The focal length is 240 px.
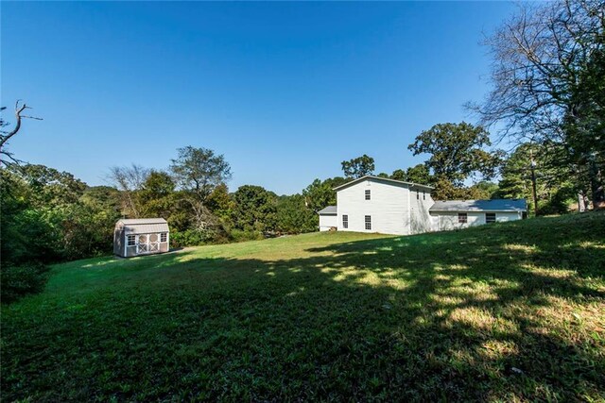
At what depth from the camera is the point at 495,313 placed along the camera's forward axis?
2.77 metres

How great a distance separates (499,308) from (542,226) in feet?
28.7

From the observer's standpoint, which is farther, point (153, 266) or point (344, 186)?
point (344, 186)

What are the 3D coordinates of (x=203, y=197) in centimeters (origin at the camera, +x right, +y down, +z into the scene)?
(-1132, -43, 2795)

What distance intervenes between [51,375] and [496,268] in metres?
6.56

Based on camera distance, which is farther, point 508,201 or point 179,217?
point 179,217

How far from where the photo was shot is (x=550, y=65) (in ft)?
28.5

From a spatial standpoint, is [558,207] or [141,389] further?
[558,207]

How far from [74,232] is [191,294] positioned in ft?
64.5

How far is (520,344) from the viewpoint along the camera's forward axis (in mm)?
2178

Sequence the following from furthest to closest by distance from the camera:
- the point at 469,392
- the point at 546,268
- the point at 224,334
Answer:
the point at 546,268 → the point at 224,334 → the point at 469,392

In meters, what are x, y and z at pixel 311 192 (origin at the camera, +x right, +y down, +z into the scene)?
(1.33, -1.40, 36.09)

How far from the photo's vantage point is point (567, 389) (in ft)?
5.48

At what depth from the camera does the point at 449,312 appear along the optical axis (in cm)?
296

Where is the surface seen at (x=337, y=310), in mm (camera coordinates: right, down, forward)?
(484, 1539, 3426)

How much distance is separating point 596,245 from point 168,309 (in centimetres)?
833

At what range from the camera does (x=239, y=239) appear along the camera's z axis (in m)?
26.5

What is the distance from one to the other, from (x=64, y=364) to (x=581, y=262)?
744 centimetres

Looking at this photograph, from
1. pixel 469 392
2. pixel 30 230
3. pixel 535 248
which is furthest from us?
pixel 30 230

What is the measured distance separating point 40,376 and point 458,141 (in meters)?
39.1

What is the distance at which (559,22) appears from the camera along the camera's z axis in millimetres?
8141

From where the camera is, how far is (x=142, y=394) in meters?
1.98

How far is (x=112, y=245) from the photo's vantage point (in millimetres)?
20422
